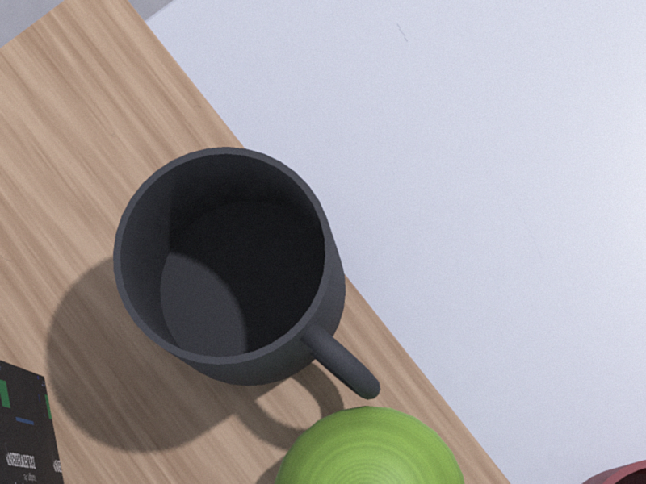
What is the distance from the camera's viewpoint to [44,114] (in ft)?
2.30

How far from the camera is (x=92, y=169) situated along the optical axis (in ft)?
2.28

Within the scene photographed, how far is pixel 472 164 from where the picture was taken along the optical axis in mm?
683

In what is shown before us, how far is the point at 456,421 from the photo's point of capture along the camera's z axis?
25.98 inches

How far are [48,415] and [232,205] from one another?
130 millimetres

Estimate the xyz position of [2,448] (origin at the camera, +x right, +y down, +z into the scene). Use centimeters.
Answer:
(-12.9, 8.3, 57.9)

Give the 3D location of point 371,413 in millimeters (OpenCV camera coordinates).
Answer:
(20, 72, 608)

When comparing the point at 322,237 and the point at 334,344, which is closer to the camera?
the point at 334,344

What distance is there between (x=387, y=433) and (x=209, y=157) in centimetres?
13.6

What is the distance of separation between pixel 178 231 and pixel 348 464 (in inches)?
5.97

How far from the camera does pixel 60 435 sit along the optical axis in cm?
67.2

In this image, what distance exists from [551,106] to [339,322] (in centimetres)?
14.4

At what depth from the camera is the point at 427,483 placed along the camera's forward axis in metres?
0.59

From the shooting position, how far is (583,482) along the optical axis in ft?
2.12

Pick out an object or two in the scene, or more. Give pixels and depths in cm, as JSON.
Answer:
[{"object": "mug", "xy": [236, 270], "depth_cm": 67.6}]

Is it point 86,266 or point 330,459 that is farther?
point 86,266

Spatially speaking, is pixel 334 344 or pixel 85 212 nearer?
pixel 334 344

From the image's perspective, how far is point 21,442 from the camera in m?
0.61
